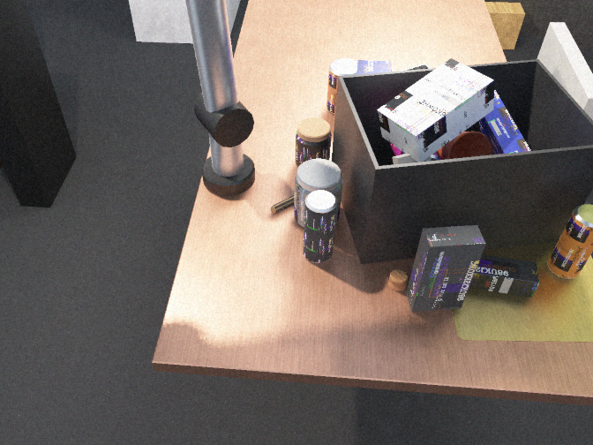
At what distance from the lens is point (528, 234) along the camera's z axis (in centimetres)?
103.9

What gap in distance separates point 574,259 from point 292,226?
48.2cm

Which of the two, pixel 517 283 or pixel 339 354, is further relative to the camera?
pixel 517 283

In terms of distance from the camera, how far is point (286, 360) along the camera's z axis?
34.82 inches

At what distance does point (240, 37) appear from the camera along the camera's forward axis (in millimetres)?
1582

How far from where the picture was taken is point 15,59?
204.6 cm

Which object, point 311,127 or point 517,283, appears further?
point 311,127

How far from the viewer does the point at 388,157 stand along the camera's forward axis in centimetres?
119.5

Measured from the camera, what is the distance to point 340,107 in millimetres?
1053

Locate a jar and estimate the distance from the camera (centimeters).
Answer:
(312, 140), 112.9 centimeters

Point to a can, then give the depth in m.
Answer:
(319,226), 0.949 m

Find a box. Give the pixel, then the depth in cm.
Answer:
(444, 267), 87.6 cm

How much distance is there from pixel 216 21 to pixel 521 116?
2.086 ft

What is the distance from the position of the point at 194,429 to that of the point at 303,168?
3.512ft

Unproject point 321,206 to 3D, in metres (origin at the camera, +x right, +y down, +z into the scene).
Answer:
(0.040, -0.026, 0.931)

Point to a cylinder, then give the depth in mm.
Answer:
(398, 280), 969 mm

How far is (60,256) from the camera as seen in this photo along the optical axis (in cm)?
221.1

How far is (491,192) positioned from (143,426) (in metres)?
1.31

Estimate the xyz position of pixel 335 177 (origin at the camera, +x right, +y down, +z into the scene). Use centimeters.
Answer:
(6.9, -8.0, 101.6)

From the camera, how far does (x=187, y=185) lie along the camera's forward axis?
250.9cm
